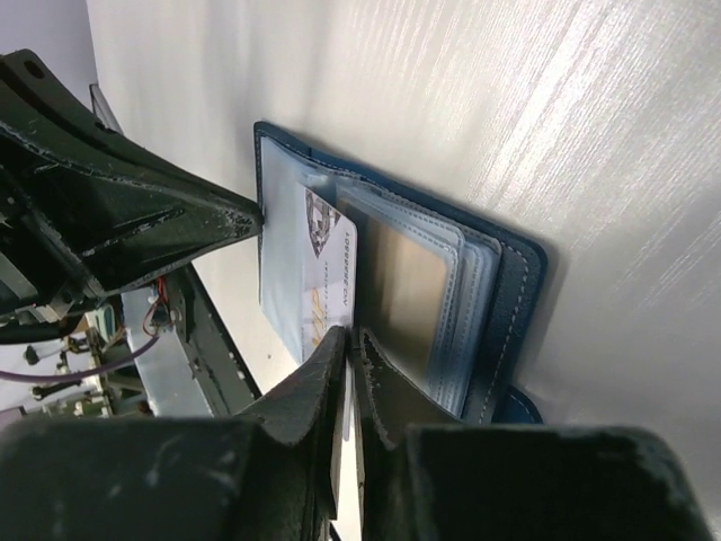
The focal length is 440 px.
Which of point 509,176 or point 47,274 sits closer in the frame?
point 509,176

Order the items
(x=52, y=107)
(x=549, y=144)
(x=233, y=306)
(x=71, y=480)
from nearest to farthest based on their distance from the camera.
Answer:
(x=71, y=480) < (x=549, y=144) < (x=52, y=107) < (x=233, y=306)

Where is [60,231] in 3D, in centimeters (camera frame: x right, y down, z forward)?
(-12.8, -1.8, 18.6)

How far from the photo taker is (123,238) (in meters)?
0.197

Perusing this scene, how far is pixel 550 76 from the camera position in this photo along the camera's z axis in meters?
0.092

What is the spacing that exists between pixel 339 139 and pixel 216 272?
19.9cm

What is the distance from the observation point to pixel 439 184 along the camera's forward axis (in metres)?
0.125

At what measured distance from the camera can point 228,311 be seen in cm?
32.5

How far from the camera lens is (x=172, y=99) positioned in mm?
315

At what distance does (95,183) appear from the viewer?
186 mm

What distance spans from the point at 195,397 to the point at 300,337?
34.4 cm

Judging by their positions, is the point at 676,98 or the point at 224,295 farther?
the point at 224,295

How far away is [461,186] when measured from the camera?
0.119 meters

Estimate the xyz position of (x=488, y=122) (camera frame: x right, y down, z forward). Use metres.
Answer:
(0.031, -0.037, 0.107)

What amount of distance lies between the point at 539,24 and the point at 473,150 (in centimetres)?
3.1

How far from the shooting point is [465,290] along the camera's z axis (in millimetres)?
115

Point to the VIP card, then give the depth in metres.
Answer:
[334,268], 0.152 metres
